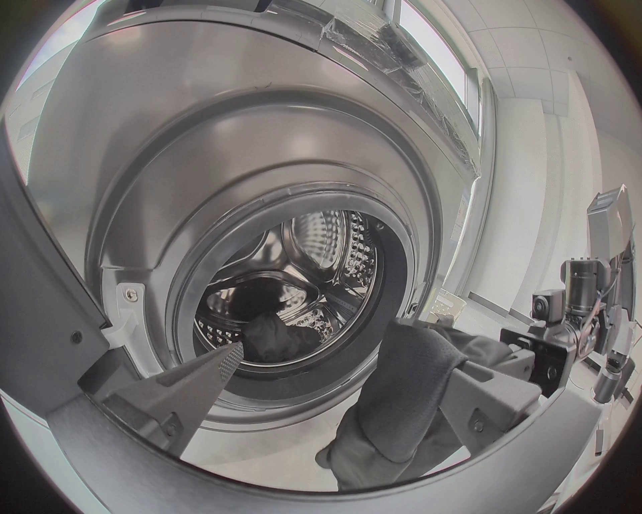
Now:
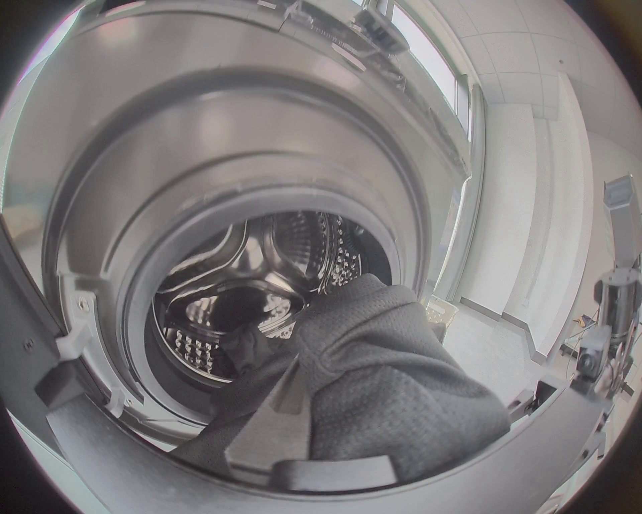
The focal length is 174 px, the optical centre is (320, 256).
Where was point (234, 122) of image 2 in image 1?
[281, 134]
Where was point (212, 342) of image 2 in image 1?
[232, 331]
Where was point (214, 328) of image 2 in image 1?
[233, 317]
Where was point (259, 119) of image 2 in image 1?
[302, 132]
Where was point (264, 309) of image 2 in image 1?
[280, 299]
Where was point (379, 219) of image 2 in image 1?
[397, 217]
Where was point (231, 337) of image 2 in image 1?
[253, 324]
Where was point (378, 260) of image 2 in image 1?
[396, 255]
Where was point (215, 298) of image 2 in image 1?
[233, 289]
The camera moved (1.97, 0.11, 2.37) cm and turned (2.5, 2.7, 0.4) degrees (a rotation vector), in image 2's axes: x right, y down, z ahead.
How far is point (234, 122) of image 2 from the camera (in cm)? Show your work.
Match in image 1: (281, 134)
Lens distortion: too large to triangulate
Depth by eye ≈ 8.2 cm
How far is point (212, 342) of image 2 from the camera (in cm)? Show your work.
Match in image 1: (232, 331)
Lens distortion: too large to triangulate
Depth by eye ≈ 38.3 cm
